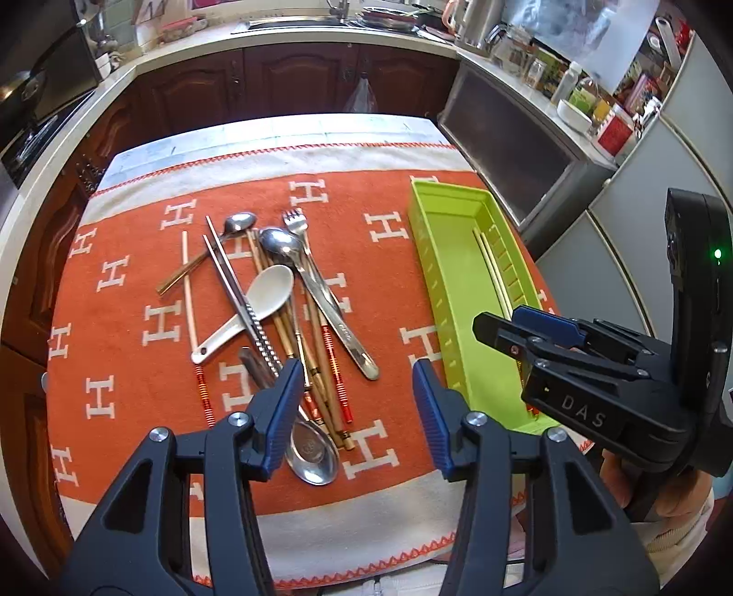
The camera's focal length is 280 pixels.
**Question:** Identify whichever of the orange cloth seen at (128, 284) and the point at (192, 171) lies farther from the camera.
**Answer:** point at (192, 171)

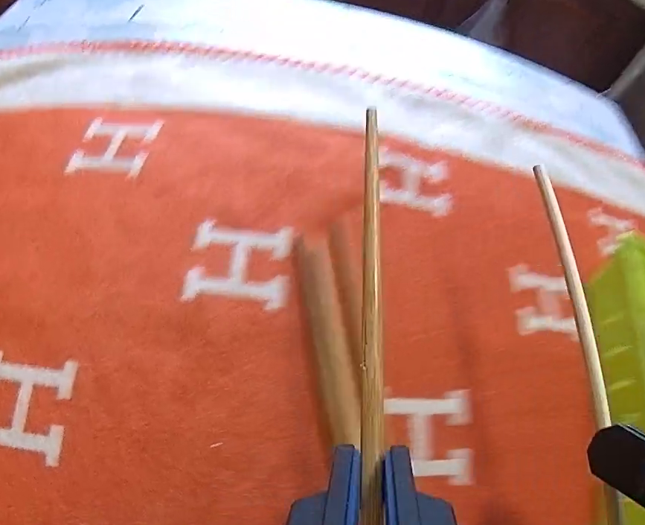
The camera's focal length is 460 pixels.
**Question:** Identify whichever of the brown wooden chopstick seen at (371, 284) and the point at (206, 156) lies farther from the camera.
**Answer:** point at (206, 156)

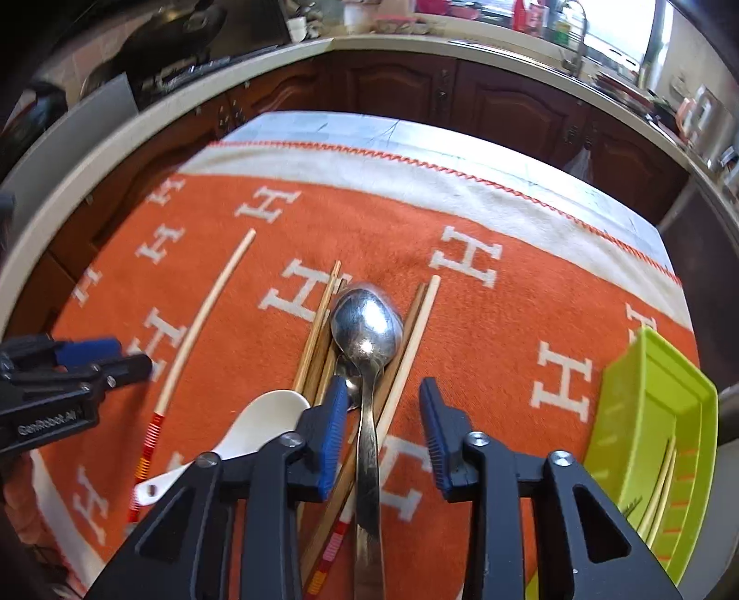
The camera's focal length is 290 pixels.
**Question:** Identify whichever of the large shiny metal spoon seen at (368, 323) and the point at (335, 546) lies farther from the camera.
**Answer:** large shiny metal spoon seen at (368, 323)

